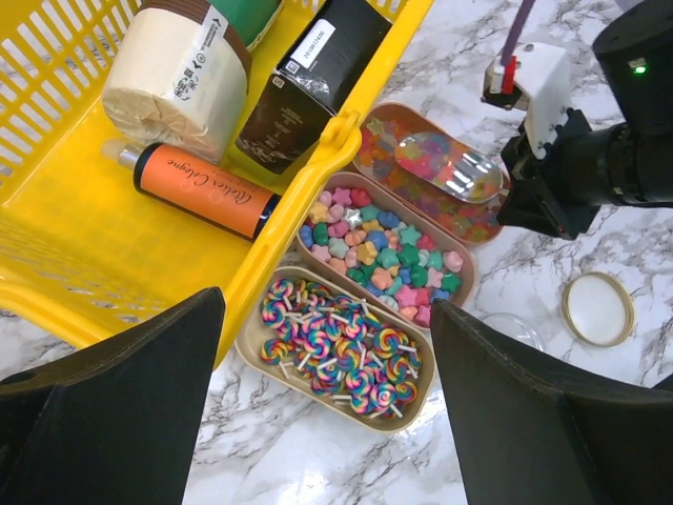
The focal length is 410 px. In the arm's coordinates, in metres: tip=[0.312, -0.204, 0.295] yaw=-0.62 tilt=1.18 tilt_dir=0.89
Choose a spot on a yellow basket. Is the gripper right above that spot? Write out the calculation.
Yellow basket: pixel (97, 257)
Where the gripper would land: (290, 357)
Error right in the picture ≈ -0.191 m
Error up in the picture ≈ 0.092 m
Picture right, in the arm's axes = (cos(yaw), sin(yaw)) = (cos(-0.62), sin(-0.62)) = (0.814, -0.581)
Picture up, in the arm's axes = (-sin(yaw), cos(yaw)) = (0.581, 0.814)
Move = error right · picture right + error up · picture up = -0.191 · (0.814, -0.581) + 0.092 · (0.581, 0.814) = (-0.102, 0.186) m
New position = tip + move = (0.312, -0.204) + (-0.102, 0.186) = (0.210, -0.018) m
Distance to move = √((-0.102)² + 0.186²) = 0.212 m
Lined up (within 0.02 m)? 0.212 ≥ 0.02, so no
